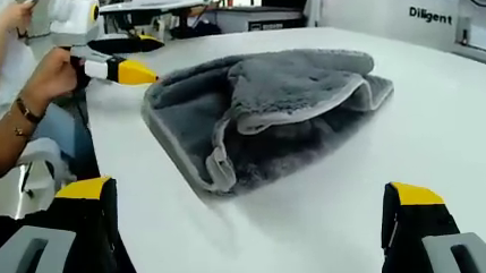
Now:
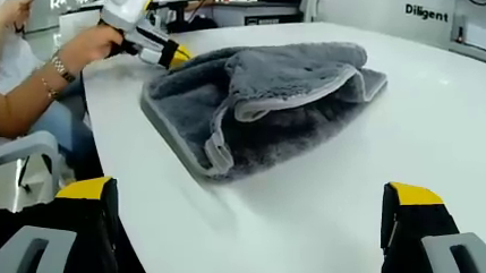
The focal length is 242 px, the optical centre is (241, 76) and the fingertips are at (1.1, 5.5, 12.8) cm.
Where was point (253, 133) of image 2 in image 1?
[256, 146]
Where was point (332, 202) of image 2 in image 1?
[336, 214]
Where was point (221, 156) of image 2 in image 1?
[222, 173]
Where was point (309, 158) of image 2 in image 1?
[315, 170]
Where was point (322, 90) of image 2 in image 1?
[328, 103]
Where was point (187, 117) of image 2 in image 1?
[189, 128]
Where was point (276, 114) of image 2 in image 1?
[281, 127]
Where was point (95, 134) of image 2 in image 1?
[96, 144]
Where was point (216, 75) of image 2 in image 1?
[219, 84]
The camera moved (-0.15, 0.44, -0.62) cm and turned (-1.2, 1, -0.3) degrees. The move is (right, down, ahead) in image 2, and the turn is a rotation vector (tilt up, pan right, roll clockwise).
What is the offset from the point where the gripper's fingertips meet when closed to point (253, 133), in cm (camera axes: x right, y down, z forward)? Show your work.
Match in image 1: (256, 146)
Lens distortion: small
Corrected for the turn = (256, 146) rotated by (1.2, -1, 0.3) degrees = (251, 141)
Disparity in y = 141 - 133 = 8 px, too small to triangulate
Depth ~ 21.9 cm
Right of the camera ~ 1.0 cm
Down from the camera ~ 5.3 cm
From the fingertips = (right, down, depth) - fingertips = (1.0, 5.3, 21.9) - (1.1, 5.5, 12.8) = (-0.1, -0.2, 9.1) cm
Is that point where the fingertips would close? no
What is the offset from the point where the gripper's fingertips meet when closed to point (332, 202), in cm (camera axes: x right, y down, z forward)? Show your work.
Match in image 1: (336, 214)
Lens distortion: too large to triangulate
Depth ~ 14.4 cm
Right of the camera ~ 6.3 cm
Down from the camera ~ 8.8 cm
From the fingertips = (right, down, depth) - fingertips = (6.3, 8.8, 14.4) - (1.1, 5.5, 12.8) = (5.2, 3.3, 1.6) cm
Is that point where the fingertips would close? no
